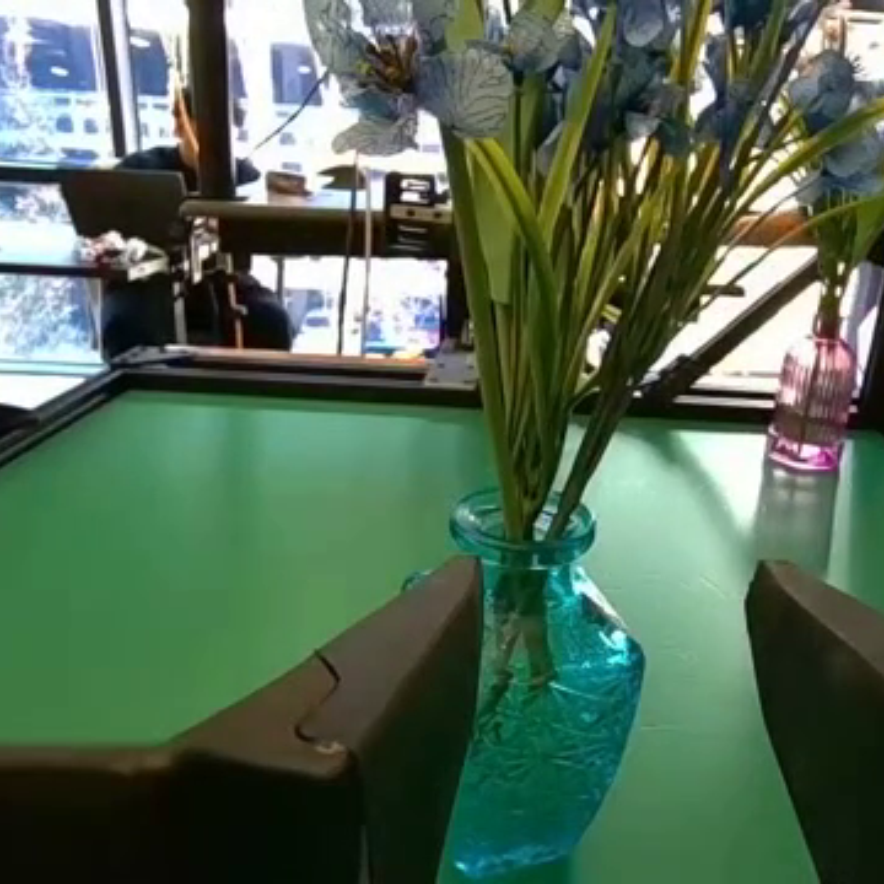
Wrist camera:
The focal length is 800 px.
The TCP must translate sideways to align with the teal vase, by 0.7 cm to the left.
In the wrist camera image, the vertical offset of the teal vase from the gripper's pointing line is 9.2 cm down.
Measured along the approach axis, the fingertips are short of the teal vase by 11.9 cm.
